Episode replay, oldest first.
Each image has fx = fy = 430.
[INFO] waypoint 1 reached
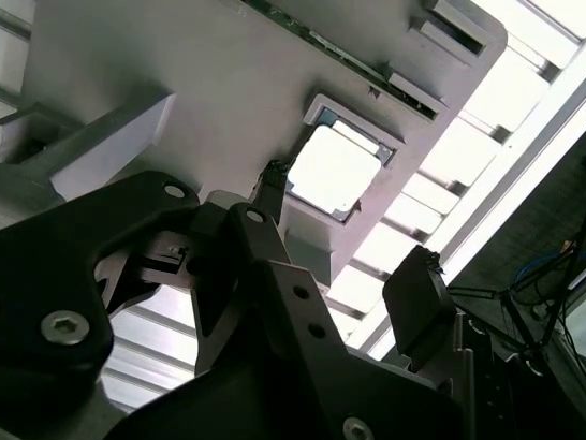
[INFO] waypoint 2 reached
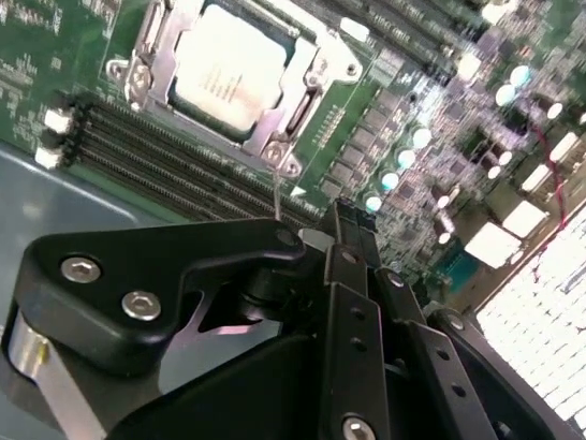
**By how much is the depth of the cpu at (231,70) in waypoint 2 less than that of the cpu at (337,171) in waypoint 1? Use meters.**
0.053 metres.

